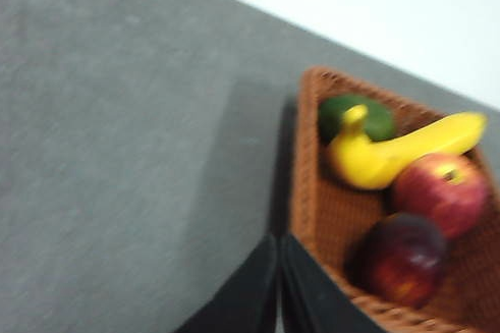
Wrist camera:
If this photo were flipped upside down, would the dark green rounded fruit at <378, 120> appear below the plum at <400, 257>?
Yes
In a left-right mirrored copy of this photo, which side shows the plum at <400, 257>, left or right?
Left
